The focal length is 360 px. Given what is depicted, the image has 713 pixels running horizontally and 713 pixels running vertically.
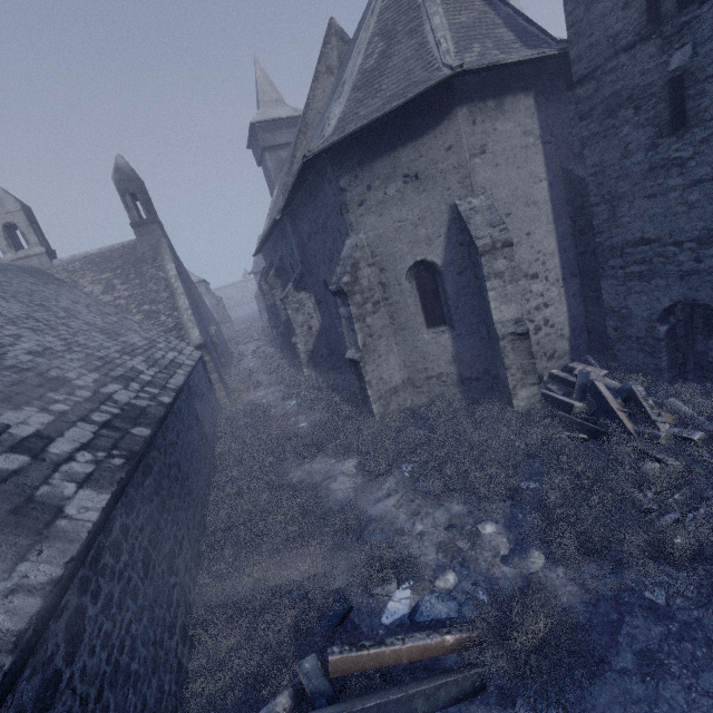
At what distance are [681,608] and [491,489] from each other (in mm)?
2535

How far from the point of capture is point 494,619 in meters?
4.06

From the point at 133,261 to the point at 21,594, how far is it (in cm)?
1941

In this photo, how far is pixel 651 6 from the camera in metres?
5.78

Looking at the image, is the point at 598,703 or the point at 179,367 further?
the point at 179,367

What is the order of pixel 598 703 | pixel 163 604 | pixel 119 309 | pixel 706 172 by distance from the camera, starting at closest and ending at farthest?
pixel 598 703
pixel 163 604
pixel 706 172
pixel 119 309

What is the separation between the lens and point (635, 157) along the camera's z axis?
673 cm

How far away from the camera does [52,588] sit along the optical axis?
272 centimetres

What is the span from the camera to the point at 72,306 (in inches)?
502

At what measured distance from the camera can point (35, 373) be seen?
623 centimetres

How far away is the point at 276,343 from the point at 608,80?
2282cm

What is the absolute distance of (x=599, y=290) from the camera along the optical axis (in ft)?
28.9

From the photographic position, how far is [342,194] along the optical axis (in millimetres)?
9312

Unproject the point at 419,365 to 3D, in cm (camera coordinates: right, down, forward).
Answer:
(178, 27, 1007)

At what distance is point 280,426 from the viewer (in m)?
11.0

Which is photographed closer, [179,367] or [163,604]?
[163,604]

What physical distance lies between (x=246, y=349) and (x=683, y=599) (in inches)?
1244

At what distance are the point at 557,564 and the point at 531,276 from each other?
20.6 ft

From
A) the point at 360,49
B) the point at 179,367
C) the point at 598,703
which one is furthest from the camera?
the point at 179,367

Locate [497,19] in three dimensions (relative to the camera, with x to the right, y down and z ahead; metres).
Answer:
(3.13, -7.50, 7.93)

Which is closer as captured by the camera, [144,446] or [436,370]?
[144,446]

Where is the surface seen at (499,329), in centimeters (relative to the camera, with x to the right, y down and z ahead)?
(303, -58, 755)

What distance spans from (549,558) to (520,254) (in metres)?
6.40
